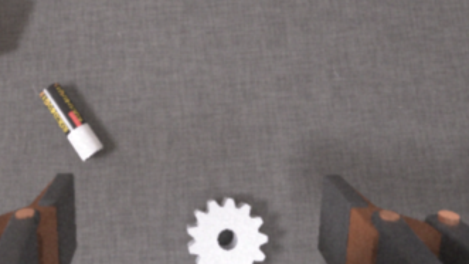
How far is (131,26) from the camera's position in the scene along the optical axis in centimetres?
27.2

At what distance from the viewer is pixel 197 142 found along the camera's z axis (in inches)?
10.69

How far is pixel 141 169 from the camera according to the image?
0.265 m

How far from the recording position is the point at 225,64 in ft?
0.915

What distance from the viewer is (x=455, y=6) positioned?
1.002 feet

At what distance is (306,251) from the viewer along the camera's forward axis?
0.276 m

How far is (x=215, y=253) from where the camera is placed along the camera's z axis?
9.90 inches

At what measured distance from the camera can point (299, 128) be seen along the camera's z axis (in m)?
0.282

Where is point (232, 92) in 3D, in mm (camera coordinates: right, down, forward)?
(-2, -25, 278)
